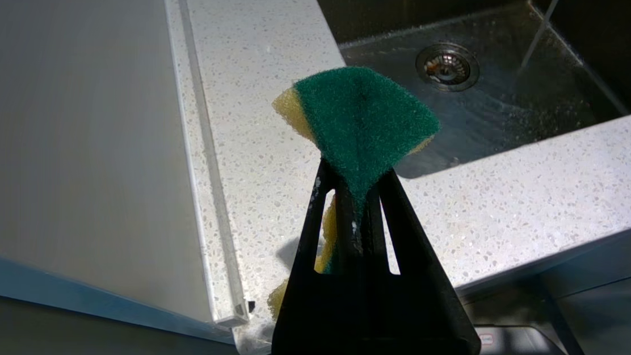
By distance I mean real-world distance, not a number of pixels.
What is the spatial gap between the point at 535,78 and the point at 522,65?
3.5 cm

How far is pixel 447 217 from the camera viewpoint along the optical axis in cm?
30.1

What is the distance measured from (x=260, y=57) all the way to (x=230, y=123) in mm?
79

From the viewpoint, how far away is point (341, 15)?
627 millimetres

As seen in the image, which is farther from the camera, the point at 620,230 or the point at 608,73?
the point at 608,73

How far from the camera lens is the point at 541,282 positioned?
100.0cm

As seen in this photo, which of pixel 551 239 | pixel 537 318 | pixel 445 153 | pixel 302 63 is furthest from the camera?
pixel 537 318

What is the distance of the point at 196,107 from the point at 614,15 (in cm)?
67.6

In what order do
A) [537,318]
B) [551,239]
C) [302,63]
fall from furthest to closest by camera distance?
[537,318] → [302,63] → [551,239]

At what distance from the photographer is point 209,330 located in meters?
0.243

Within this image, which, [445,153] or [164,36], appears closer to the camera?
[164,36]

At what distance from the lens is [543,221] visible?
303 millimetres

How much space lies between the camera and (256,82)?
34.9cm

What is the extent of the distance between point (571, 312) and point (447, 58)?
28.92 inches

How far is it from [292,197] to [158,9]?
23.0 cm

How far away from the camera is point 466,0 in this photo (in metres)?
0.679

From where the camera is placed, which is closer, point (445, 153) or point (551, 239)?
point (551, 239)

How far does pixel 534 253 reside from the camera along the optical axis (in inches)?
11.45

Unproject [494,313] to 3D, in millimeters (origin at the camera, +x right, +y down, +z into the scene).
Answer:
(506, 384, 1036)

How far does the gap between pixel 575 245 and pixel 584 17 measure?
21.53 inches

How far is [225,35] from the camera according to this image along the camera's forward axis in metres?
0.370

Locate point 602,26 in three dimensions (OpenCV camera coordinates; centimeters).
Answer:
(48.3, -25.4, 61.1)

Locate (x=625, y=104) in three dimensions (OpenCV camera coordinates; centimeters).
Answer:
(51.3, -12.1, 60.1)
